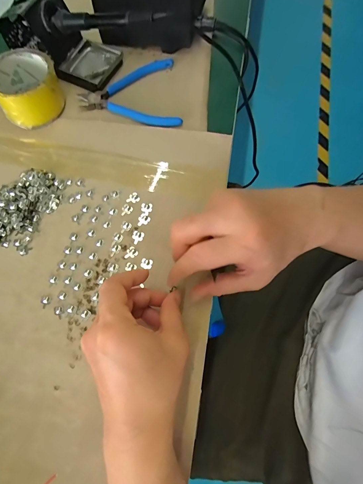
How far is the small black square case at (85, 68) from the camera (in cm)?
38.2
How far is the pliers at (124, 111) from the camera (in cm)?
36.9
